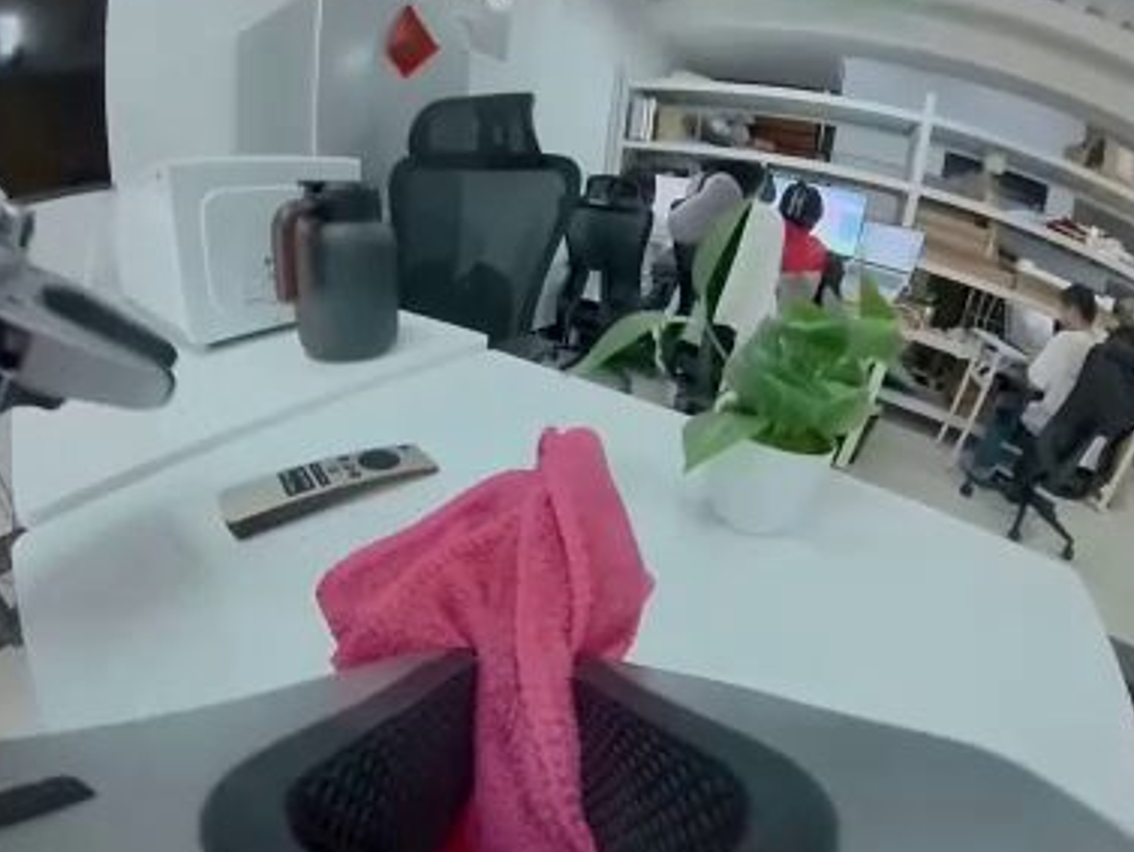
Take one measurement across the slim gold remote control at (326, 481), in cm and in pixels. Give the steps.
Physical size ~ 16.3 cm
Edge pixels: (222, 518), (419, 450)
Apparent size = sqrt((419 - 222)**2 + (518 - 450)**2) = 208 px
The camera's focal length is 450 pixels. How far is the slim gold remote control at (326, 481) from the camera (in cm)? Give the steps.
Distance from the camera = focal length * physical size / apparent size = 450 * 16.3 / 208 = 35.3 cm
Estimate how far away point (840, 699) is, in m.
0.209
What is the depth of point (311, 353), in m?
0.548
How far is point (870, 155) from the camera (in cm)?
260.6
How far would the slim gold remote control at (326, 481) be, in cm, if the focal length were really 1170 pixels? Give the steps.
Distance from the camera = focal length * physical size / apparent size = 1170 * 16.3 / 208 = 91.7 cm
